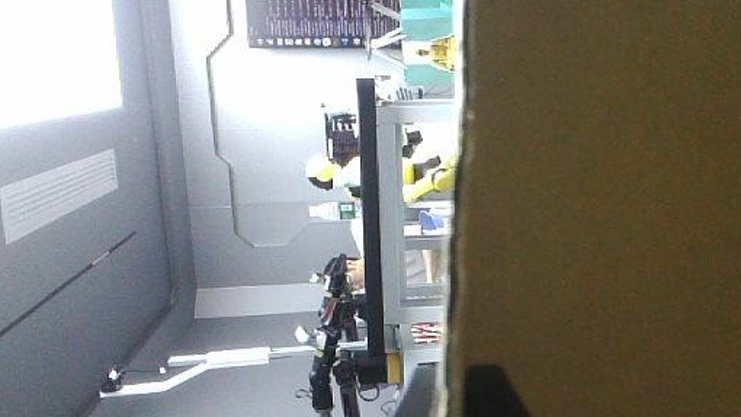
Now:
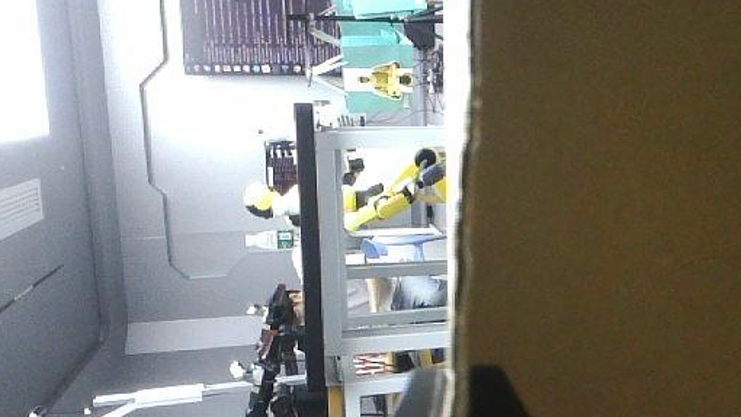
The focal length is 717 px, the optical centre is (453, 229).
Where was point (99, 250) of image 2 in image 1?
[170, 219]
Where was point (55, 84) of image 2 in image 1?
[128, 59]
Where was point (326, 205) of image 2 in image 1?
[385, 178]
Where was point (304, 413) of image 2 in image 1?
[364, 378]
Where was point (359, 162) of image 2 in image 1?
[417, 134]
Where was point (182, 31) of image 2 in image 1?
[246, 5]
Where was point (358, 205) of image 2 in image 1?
[416, 177]
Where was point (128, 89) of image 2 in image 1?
[195, 62]
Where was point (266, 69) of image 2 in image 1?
[327, 42]
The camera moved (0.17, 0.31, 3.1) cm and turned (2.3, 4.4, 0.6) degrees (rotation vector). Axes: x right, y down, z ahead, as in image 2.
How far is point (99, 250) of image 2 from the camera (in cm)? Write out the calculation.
Same point in image 1: (170, 219)
Lens distortion: small
Without the rotation = (170, 219) rotated by (-2.3, -4.4, -0.6) degrees = (104, 251)
Disparity in x = 104 - 99 = 5 px, too small to triangulate
Estimated depth ≈ 450.4 cm
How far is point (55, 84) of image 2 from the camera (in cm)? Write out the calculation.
Same point in image 1: (128, 59)
Lens distortion: small
Without the rotation = (128, 59) rotated by (-2.3, -4.4, -0.6) degrees = (61, 87)
Disparity in x = 61 - 55 = 6 px, too small to triangulate
Estimated depth ≈ 403.1 cm
